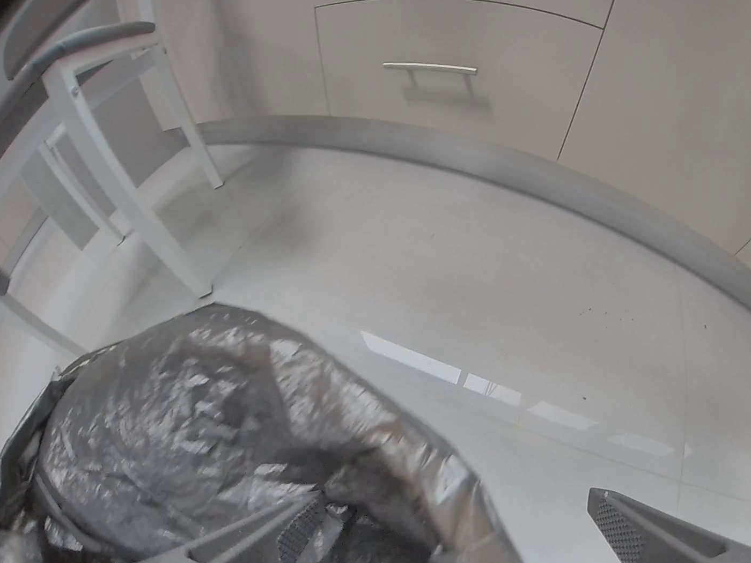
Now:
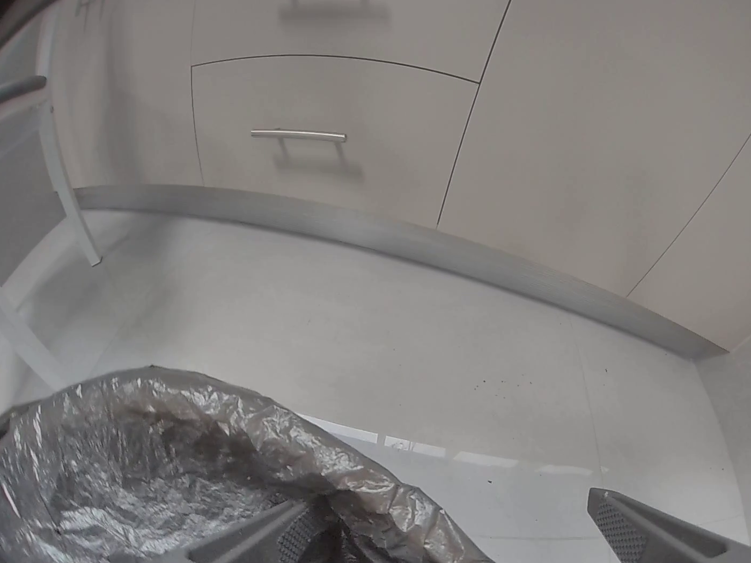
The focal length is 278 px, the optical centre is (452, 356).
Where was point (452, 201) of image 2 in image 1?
[574, 137]
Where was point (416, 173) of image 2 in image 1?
[542, 109]
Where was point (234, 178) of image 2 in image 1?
[362, 108]
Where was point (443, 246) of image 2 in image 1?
[560, 181]
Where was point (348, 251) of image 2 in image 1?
[468, 181]
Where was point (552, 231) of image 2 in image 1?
[669, 176]
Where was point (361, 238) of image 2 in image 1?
[480, 169]
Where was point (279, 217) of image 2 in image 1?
[402, 147]
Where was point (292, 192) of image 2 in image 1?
[419, 122]
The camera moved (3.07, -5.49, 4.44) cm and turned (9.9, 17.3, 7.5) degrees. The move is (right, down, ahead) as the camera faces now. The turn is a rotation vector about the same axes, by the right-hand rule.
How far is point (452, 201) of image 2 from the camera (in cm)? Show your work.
Match in image 1: (574, 137)
Lens distortion: too large to triangulate
Estimated depth ≈ 38.8 cm
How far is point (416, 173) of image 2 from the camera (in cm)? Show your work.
Match in image 1: (542, 109)
Lens distortion: too large to triangulate
Estimated depth ≈ 35.7 cm
